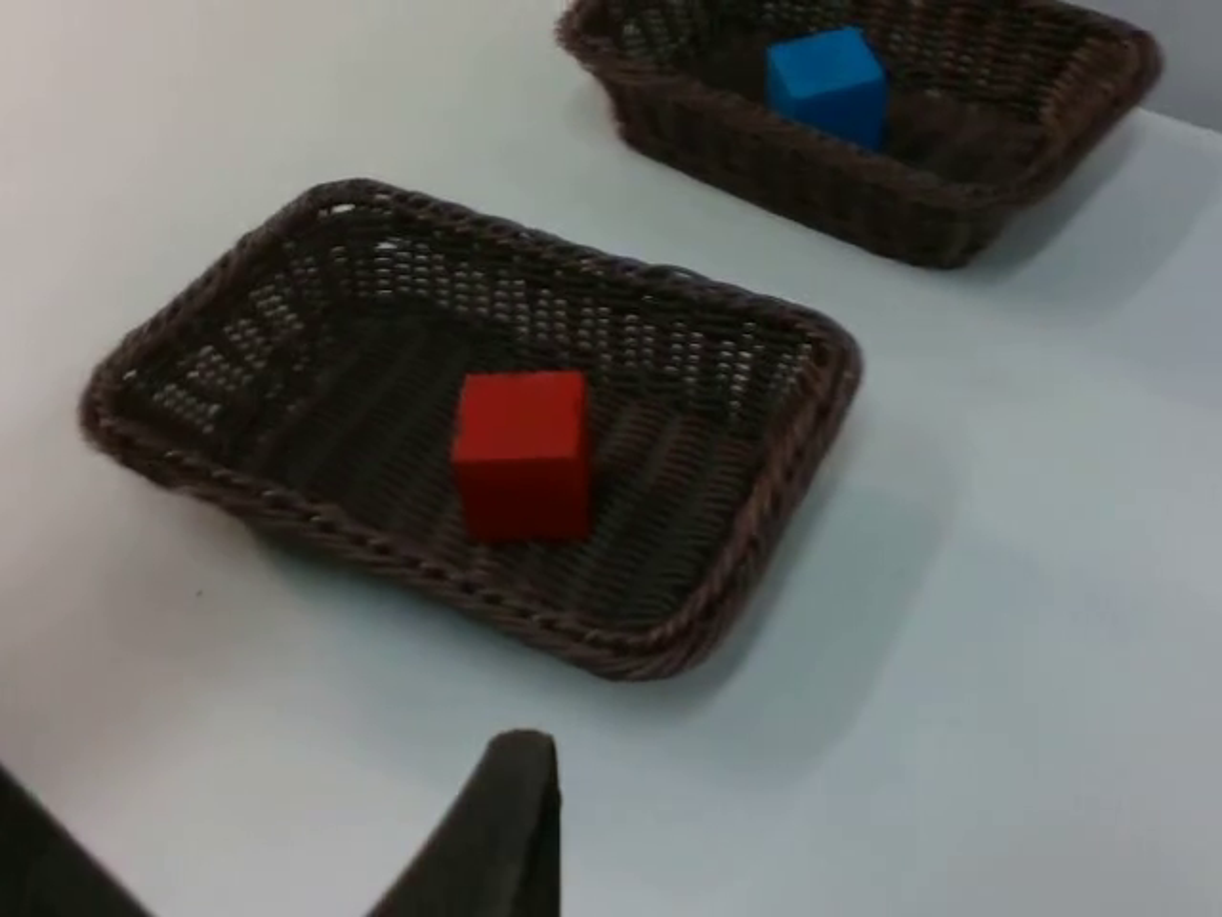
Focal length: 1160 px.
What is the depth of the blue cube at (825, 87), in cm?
60.9
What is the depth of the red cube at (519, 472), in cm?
47.6
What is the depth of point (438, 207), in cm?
55.7
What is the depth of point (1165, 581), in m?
0.468
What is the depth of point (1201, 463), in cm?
50.8
